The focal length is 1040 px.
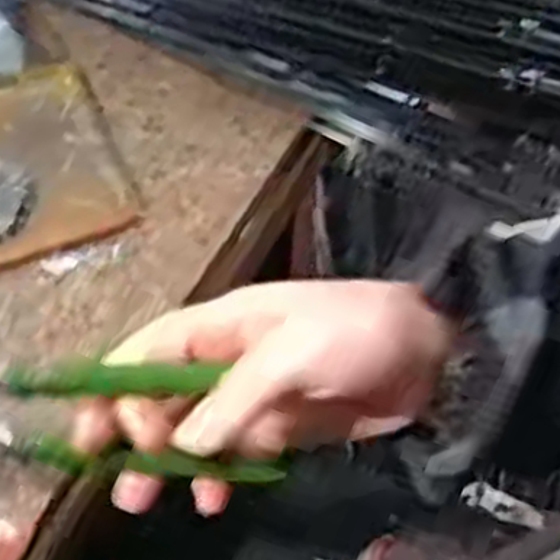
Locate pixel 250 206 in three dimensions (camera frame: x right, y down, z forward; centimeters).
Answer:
(-1.6, -4.0, 56.5)

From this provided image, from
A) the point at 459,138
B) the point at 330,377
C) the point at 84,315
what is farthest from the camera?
the point at 459,138

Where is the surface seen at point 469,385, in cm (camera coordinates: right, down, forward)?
(6.8, 3.8, 37.5)

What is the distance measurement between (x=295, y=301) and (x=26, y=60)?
1.027 ft

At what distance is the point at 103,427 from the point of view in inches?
14.67

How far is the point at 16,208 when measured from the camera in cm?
54.1

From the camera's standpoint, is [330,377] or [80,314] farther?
[80,314]

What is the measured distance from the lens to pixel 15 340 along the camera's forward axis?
50.5cm

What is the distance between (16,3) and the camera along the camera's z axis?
0.617 m

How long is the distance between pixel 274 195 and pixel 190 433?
0.801 ft

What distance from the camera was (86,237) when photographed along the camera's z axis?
538mm

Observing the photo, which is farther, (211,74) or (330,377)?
(211,74)

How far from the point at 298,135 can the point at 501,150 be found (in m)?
0.112

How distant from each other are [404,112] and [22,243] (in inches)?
8.59

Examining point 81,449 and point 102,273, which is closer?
point 81,449

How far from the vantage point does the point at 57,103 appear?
23.22 inches

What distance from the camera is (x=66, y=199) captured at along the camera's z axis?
551 millimetres

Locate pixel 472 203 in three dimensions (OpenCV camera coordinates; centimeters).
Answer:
(10.7, -4.3, 58.0)

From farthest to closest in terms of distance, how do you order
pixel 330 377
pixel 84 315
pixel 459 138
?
pixel 459 138 > pixel 84 315 > pixel 330 377

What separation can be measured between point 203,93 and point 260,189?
75 mm

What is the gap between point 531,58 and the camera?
22.18 inches

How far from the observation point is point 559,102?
0.564 m

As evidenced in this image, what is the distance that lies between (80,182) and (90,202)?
0.054ft
